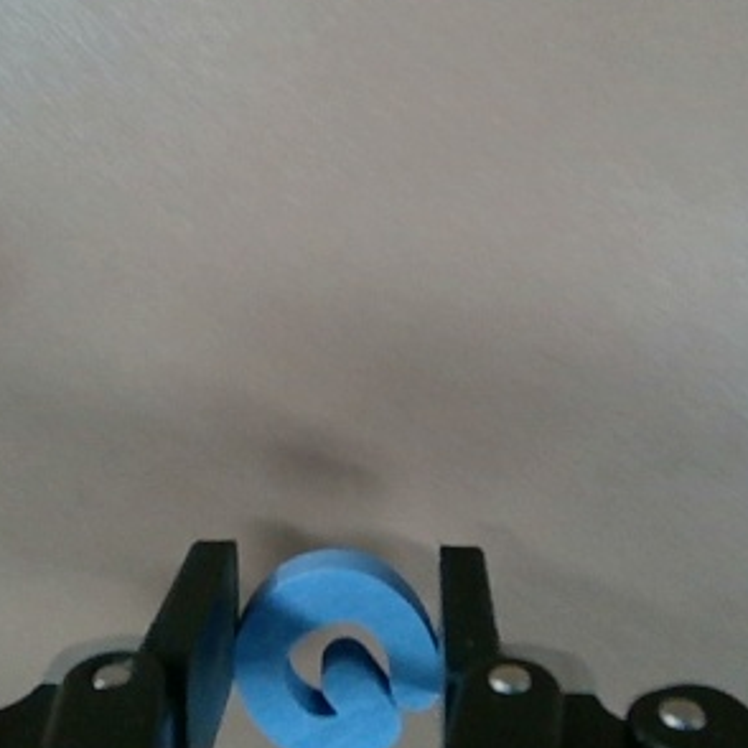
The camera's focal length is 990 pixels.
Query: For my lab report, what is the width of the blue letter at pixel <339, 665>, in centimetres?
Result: 3.2
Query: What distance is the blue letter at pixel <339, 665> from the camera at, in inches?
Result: 6.0
